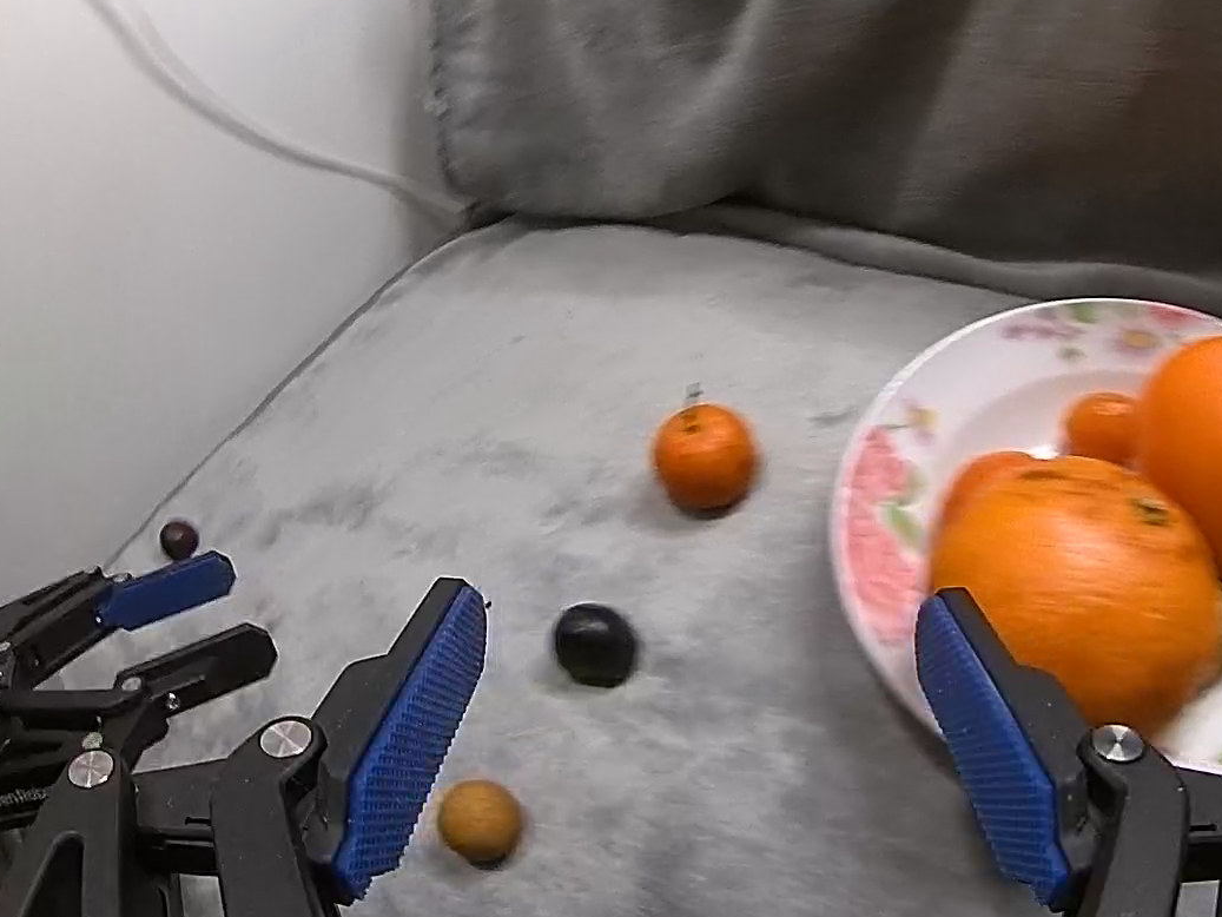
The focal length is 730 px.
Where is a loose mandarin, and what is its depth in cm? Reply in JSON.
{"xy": [705, 459], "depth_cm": 24.1}
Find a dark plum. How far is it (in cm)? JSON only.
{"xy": [593, 644], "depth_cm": 20.6}
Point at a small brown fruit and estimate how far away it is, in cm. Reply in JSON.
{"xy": [479, 820], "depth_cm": 16.5}
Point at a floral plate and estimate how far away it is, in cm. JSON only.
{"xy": [879, 535], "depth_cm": 19.8}
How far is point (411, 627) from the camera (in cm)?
9.6
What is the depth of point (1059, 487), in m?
0.136
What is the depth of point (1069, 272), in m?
0.284
